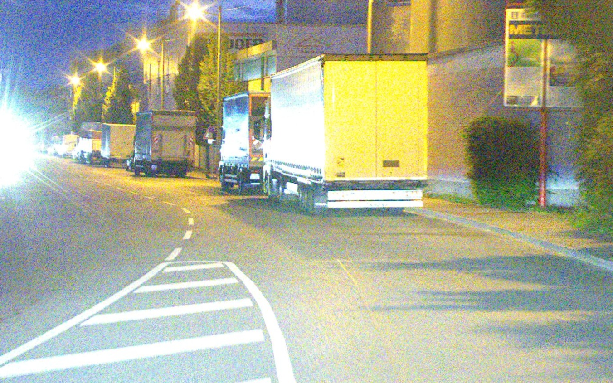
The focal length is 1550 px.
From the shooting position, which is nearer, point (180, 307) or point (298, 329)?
point (298, 329)

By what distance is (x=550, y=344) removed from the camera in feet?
42.6

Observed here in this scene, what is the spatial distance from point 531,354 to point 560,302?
432 cm

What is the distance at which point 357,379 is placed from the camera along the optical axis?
1083 centimetres

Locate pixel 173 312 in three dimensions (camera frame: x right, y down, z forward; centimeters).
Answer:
(-130, 118, 1518)

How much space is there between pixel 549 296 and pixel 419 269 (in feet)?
12.1

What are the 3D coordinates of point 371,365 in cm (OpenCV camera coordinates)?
(48, 128, 1154)

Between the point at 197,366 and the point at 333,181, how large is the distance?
2894 centimetres

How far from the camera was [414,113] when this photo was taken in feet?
124

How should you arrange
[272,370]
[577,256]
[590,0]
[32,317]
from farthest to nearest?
1. [577,256]
2. [590,0]
3. [32,317]
4. [272,370]

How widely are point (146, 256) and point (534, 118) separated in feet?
65.6

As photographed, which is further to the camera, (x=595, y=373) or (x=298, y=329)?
(x=298, y=329)

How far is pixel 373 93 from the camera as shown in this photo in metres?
37.7

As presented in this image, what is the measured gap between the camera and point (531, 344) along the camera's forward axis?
13155mm

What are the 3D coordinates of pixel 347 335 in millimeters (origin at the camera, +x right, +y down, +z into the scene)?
(361, 1249, 13529)

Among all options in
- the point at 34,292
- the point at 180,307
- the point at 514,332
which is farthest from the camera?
the point at 34,292

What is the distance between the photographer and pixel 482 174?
138 ft

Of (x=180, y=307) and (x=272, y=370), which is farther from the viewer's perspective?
(x=180, y=307)

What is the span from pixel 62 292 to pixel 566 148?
1007 inches

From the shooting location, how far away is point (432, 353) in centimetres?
1238

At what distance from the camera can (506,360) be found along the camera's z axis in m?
12.1

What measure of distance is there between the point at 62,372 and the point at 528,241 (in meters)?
16.9

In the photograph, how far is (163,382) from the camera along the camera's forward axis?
10533 millimetres
